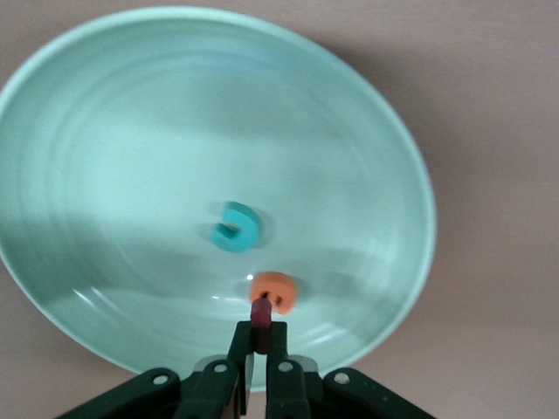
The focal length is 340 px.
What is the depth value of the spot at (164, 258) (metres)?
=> 0.181 m, roughly.
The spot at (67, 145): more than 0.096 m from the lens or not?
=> Yes.
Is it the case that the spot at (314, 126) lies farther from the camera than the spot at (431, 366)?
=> No.
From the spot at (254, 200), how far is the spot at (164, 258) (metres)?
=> roughly 0.061 m
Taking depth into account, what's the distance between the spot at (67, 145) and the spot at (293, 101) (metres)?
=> Close to 0.100 m.
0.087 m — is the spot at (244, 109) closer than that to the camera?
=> No.
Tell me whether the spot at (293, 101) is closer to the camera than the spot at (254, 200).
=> Yes.
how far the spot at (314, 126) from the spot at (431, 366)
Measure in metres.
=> 0.186 m or so.
